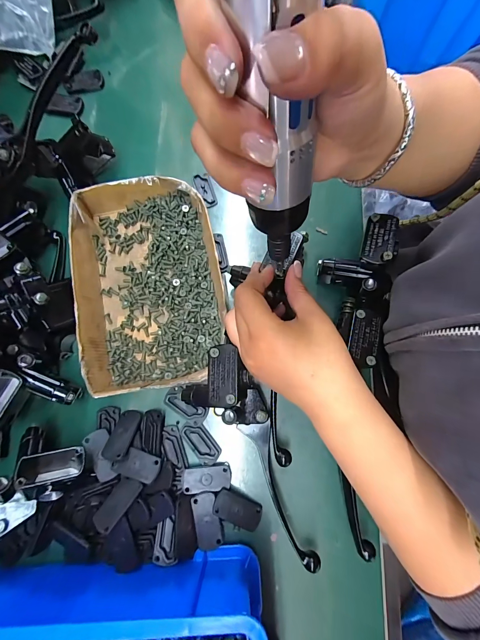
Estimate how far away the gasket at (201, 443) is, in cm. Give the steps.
Edges: (186, 423), (214, 462)
Real size ~ 5.0 cm
Size in pixels = sqrt((214 - 186)**2 + (462 - 423)**2) = 48 px
Focal length ~ 280 px
Distance from the camera = focal length * real size / size in pixels = 280 * 5.0 / 48 = 29.2 cm
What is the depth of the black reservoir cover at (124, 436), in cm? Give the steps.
Edges: (136, 410), (109, 461)
Real size ~ 5.8 cm
Size in pixels = sqrt((136 - 109)**2 + (461 - 410)**2) = 58 px
Distance from the camera = focal length * real size / size in pixels = 280 * 5.8 / 58 = 28.0 cm
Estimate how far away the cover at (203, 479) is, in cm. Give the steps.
Edges: (181, 482), (231, 476)
Real size ~ 5.1 cm
Size in pixels = sqrt((231 - 181)**2 + (482 - 476)**2) = 50 px
Distance from the camera = focal length * real size / size in pixels = 280 * 5.1 / 50 = 28.6 cm
